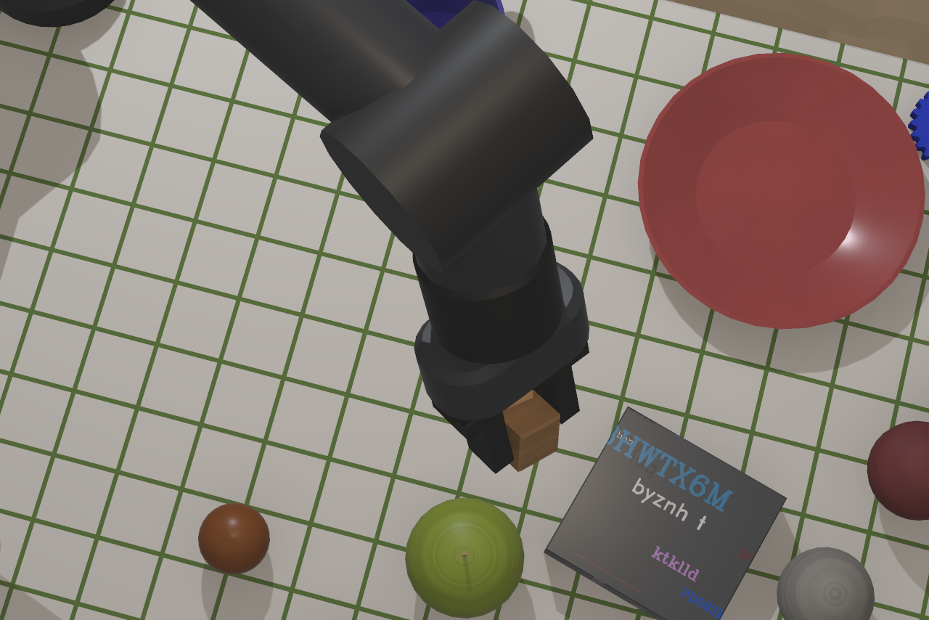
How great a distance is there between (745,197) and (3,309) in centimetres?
47.7

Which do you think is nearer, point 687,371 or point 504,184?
point 504,184

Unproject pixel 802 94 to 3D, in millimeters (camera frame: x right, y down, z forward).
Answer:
(217, -138, 1073)

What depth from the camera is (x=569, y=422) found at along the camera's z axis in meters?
1.044

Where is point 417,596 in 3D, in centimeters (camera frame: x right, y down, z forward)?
(-2.9, 17.5, 102.3)

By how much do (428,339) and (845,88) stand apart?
38.3 centimetres

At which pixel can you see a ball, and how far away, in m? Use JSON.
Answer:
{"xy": [825, 587], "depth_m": 0.966}

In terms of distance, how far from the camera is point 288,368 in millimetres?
1052

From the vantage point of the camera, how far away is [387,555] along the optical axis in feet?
3.372

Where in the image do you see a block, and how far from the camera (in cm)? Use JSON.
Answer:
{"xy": [531, 430], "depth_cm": 89.1}

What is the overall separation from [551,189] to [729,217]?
0.115 metres

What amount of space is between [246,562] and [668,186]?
35.1 centimetres

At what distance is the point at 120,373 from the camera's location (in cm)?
105.3

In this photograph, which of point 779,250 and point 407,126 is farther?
point 779,250

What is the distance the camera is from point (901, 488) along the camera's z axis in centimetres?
98.2

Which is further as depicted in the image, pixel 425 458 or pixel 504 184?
pixel 425 458

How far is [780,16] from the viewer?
2016 mm

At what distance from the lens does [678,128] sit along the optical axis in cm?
106.5

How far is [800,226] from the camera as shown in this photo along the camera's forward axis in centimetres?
106.4
